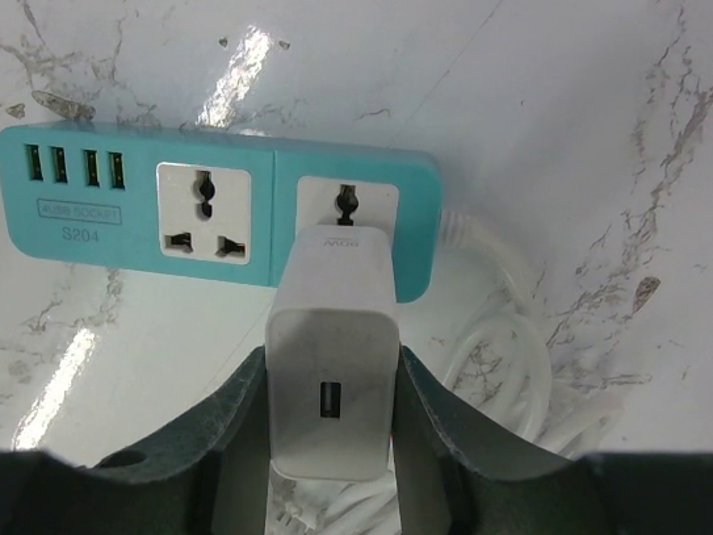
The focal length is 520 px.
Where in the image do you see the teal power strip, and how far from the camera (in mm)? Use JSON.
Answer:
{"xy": [217, 220], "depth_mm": 178}

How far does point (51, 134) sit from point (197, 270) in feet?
0.222

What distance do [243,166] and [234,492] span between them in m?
0.114

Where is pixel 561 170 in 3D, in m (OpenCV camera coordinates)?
(0.074, -0.035, 0.190)

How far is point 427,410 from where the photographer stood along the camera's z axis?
9.5 cm

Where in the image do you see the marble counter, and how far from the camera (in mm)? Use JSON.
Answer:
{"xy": [604, 75], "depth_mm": 179}

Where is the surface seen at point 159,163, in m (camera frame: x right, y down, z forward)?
(-0.067, -0.035, 0.174)

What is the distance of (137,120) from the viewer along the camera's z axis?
0.201 metres

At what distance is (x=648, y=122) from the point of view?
0.598 ft

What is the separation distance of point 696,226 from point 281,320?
16.2 centimetres

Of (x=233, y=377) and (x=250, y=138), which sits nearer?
(x=233, y=377)

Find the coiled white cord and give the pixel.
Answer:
[499, 364]

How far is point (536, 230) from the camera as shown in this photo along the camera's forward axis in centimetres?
19.8

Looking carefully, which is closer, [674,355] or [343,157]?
[343,157]

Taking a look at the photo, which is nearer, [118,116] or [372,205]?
[372,205]

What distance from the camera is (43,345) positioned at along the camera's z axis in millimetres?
240

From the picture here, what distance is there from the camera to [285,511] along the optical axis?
0.257 meters

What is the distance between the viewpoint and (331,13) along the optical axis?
18.1 cm

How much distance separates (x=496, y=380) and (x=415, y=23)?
14.4 centimetres

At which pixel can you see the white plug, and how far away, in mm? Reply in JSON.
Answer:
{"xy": [331, 314], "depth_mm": 117}

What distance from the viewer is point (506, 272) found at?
0.205 meters
